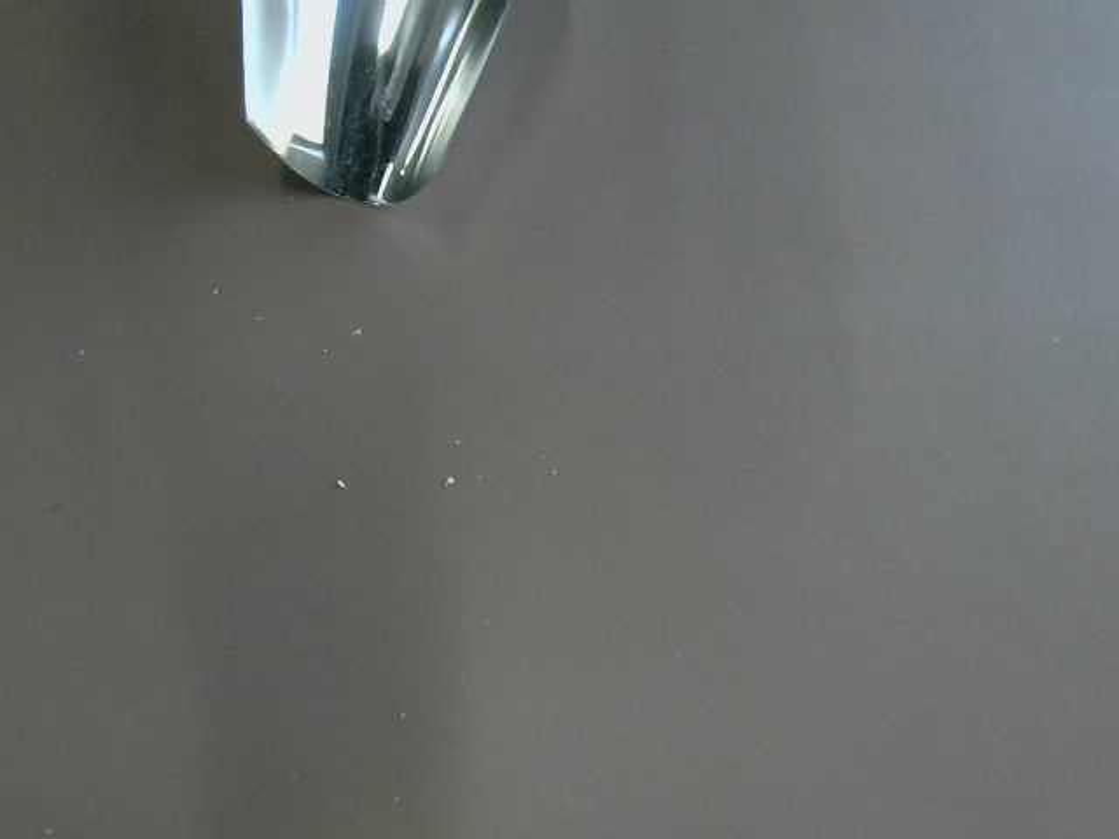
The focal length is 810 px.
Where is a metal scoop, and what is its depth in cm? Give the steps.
Position in the image: (369, 90)
Opposite edges: (243, 102), (467, 102)
Apparent size = 467 - 243 = 224 px
Actual size ≈ 7.5 cm
Depth = focal length * actual size / apparent size = 810 * 7.5 / 224 = 27.1 cm
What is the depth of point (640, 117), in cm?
29.1
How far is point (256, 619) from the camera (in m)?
0.298
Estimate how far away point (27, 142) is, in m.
0.297
